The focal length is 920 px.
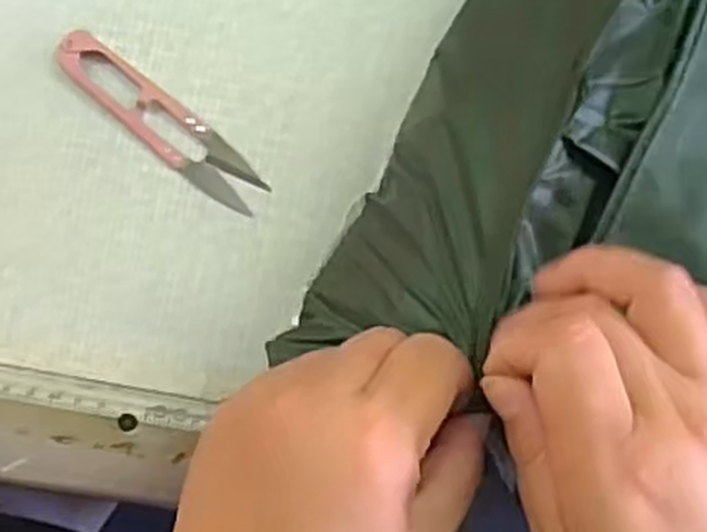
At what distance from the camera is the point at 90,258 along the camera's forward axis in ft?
1.294

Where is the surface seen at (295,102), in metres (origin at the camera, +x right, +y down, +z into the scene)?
(-0.025, -0.070, 0.391)

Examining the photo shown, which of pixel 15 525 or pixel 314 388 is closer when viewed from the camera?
pixel 314 388

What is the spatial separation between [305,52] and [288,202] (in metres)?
0.065

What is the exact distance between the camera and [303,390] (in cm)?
26.5

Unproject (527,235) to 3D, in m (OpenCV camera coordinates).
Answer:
(0.062, -0.011, 0.325)

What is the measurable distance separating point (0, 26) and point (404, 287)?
0.708 ft

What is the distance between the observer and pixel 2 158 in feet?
1.286

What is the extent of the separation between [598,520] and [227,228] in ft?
0.692

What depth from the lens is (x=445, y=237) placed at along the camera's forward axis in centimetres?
30.9

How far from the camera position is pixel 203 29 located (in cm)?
39.2

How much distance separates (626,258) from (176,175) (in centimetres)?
20.1

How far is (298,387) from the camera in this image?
267 millimetres

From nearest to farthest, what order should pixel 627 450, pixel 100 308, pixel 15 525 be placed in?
pixel 627 450, pixel 100 308, pixel 15 525

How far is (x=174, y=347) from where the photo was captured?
0.398 metres

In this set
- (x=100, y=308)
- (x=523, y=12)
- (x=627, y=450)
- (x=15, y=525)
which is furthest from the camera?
(x=15, y=525)

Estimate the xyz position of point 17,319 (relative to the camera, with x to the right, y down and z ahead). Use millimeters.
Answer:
(-142, 22, 395)

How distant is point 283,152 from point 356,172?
3.3cm

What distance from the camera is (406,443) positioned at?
25.6cm

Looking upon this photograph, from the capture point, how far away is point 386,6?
0.396m

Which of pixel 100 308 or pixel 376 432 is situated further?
pixel 100 308

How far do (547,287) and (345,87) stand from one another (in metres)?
0.148
